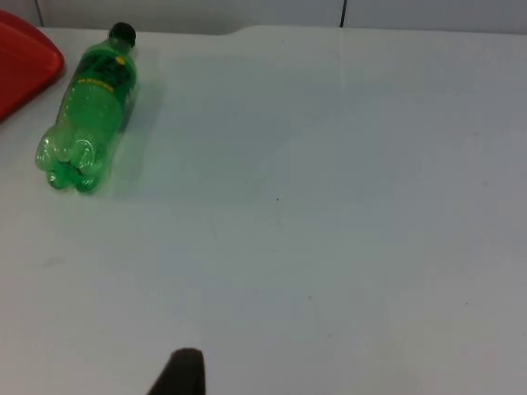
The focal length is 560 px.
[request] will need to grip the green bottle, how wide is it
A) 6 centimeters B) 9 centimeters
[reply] A) 6 centimeters
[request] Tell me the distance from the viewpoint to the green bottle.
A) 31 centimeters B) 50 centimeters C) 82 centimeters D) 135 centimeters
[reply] B) 50 centimeters
